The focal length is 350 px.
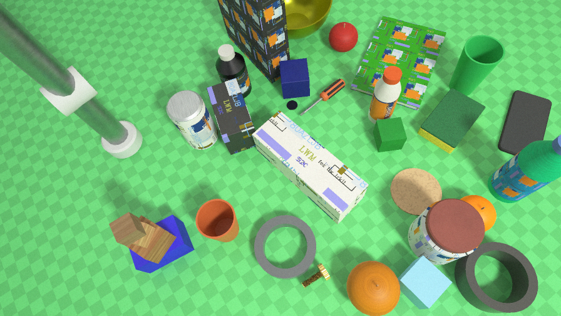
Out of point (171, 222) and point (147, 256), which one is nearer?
point (147, 256)

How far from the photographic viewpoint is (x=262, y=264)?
23.38 inches

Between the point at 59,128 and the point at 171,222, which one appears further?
the point at 59,128

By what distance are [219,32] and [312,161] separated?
43.6 cm

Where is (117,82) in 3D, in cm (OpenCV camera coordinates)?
(-37.5, -17.4, 81.3)

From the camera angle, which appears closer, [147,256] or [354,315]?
[147,256]

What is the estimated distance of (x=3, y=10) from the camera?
16.06 inches

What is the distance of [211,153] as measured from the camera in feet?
2.35

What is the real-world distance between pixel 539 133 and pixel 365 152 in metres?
0.32

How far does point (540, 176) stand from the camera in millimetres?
516

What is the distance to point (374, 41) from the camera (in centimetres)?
78.3

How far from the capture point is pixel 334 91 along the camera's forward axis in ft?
2.40

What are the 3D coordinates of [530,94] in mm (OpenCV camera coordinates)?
(494, -126, 698)

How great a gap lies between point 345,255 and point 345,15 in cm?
55.2

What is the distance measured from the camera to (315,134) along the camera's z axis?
0.71 metres

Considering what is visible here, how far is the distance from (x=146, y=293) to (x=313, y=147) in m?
0.39

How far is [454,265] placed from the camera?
0.59 meters

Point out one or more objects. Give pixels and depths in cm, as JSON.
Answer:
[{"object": "cube", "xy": [295, 78], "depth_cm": 70.4}, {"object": "bottle", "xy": [233, 68], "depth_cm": 68.1}, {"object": "phone", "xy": [524, 121], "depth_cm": 67.5}, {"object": "sponge", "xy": [451, 120], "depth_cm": 66.6}]
